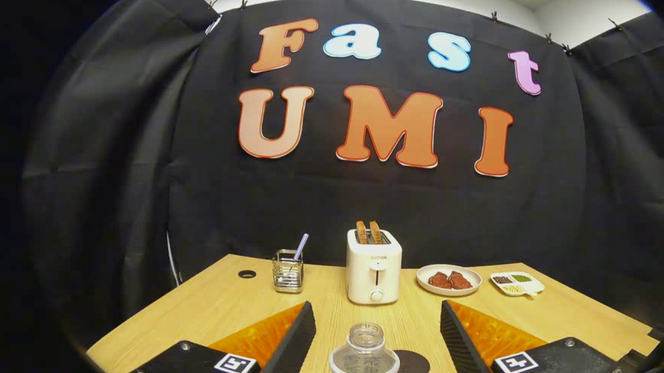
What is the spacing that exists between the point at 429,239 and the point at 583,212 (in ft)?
2.78

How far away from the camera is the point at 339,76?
84.4cm

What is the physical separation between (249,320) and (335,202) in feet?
1.73

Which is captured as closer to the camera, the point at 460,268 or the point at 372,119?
the point at 460,268

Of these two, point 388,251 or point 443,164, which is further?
point 443,164

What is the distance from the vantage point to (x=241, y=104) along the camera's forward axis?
2.891ft

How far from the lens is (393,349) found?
32.5 cm

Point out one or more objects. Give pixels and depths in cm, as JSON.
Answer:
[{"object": "bottle", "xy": [363, 368], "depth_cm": 14.3}, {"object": "small divided dish", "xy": [517, 284], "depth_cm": 50.3}, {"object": "toaster", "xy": [374, 265], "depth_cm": 49.1}, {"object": "striped straw", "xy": [300, 247], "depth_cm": 64.1}, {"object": "plate", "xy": [449, 292], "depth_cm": 50.4}, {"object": "dark round coaster", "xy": [412, 366], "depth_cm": 27.2}]

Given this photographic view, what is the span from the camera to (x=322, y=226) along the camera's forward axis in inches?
33.15

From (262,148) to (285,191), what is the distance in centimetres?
20.0

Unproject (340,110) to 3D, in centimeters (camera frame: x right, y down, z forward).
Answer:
(2.1, -30.8, 83.9)

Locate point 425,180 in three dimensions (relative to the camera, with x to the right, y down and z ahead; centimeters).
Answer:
(32.0, -2.7, 80.9)

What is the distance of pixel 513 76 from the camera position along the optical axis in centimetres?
78.6

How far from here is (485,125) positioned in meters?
0.79

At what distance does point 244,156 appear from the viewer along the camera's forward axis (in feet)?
2.87

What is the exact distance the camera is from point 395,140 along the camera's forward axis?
81.6 cm

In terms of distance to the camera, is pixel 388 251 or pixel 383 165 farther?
pixel 383 165

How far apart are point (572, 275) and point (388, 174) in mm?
1100
